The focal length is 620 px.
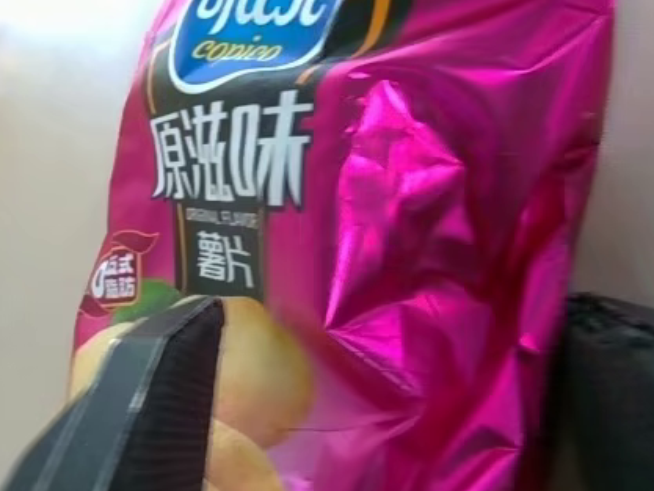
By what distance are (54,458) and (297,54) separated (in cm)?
8.5

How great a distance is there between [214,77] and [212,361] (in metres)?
0.063

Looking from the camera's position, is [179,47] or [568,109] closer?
[568,109]

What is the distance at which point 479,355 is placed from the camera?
0.088 metres

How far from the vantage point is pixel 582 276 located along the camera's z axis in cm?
9.4

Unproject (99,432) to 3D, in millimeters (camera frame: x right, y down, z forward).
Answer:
(-24, 20, 65)

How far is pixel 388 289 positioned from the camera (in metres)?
0.092

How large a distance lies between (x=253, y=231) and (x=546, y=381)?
0.058 metres

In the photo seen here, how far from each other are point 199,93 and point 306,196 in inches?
1.83

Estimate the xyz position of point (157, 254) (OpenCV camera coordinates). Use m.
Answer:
(-0.039, 0.002, 0.142)

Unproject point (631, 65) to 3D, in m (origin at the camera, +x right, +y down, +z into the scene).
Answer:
(0.049, -0.029, 0.099)

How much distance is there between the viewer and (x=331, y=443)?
9.3 centimetres

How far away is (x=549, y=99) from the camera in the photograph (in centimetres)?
9.3

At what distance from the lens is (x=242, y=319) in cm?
11.5

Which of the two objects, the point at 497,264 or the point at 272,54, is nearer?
the point at 497,264

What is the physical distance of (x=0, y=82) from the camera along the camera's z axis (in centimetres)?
35.9

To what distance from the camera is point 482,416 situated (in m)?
0.085

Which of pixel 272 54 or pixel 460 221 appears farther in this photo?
pixel 272 54

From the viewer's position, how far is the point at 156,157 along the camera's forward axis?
145mm

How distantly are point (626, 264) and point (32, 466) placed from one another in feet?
0.269

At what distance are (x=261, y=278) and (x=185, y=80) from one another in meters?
0.055
